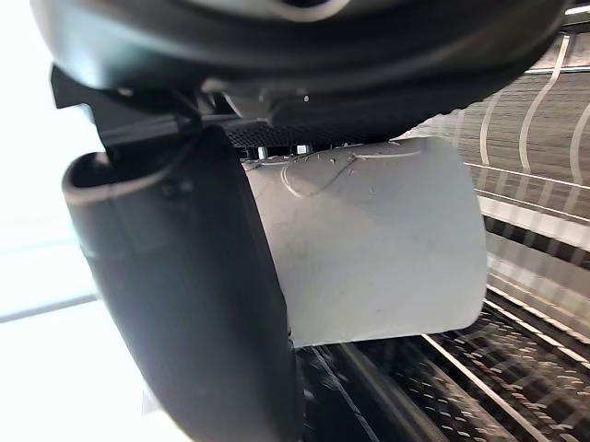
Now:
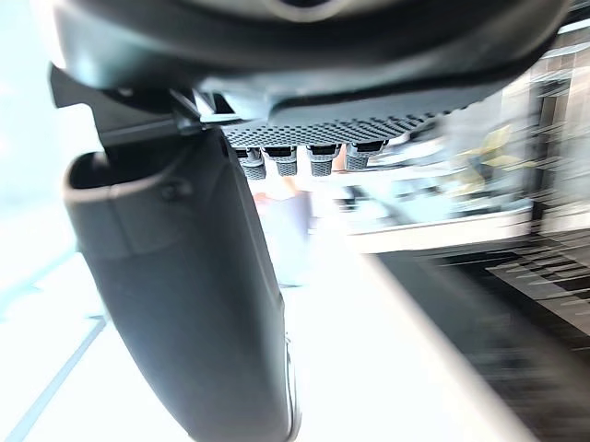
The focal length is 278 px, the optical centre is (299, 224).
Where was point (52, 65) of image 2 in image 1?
on the gripper
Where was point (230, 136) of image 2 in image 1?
on the gripper
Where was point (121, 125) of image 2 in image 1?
on the gripper
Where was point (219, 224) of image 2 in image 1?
on the gripper
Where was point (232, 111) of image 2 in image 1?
on the gripper
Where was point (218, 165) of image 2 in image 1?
on the gripper
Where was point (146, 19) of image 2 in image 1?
on the gripper
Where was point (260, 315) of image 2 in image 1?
on the gripper
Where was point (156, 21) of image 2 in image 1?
on the gripper
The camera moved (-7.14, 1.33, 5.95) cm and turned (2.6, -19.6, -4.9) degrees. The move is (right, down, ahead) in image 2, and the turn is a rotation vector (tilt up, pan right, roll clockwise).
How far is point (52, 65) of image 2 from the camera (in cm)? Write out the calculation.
In image 1: it moves with the camera, so can't triangulate
Estimated depth ≈ 4.7 cm
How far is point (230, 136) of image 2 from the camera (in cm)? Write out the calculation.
In image 1: it moves with the camera, so can't triangulate
Estimated depth ≈ 7.7 cm
